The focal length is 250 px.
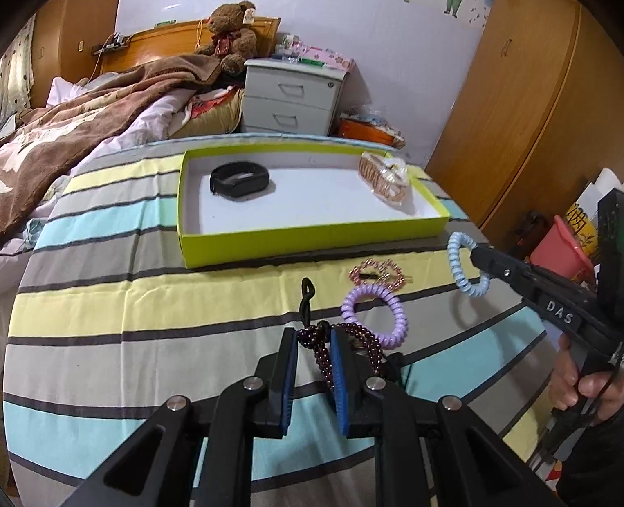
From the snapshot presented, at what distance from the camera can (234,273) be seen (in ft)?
0.610

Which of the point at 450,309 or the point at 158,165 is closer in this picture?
the point at 450,309

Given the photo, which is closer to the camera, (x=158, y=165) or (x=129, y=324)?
(x=129, y=324)

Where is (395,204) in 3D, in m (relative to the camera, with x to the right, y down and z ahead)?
(0.105, -0.064, 0.304)

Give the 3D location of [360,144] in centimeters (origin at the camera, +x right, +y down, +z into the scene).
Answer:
(8.9, -20.3, 43.2)

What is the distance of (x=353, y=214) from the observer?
0.878ft

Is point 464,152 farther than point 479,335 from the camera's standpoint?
Yes

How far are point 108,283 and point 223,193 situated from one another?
14.0 cm

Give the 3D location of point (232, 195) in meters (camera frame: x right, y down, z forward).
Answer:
(-0.079, -0.058, 0.238)

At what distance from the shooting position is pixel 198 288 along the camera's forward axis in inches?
6.68

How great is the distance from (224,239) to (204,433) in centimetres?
13.1

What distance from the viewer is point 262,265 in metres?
0.197

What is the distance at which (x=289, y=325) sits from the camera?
16.7 cm

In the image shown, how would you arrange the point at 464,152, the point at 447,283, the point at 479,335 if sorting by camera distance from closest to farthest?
the point at 479,335 < the point at 447,283 < the point at 464,152

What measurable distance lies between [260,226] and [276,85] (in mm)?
910

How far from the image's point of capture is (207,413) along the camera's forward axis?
6.2 centimetres

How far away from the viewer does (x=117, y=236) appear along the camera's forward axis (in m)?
0.183

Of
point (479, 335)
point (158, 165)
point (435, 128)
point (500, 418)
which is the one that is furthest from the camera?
point (435, 128)

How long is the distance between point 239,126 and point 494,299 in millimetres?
1117

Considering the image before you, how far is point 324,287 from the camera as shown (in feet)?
0.642

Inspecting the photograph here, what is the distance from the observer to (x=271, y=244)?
0.190 meters

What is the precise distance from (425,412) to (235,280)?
6.10 inches

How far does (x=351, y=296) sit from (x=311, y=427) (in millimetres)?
99
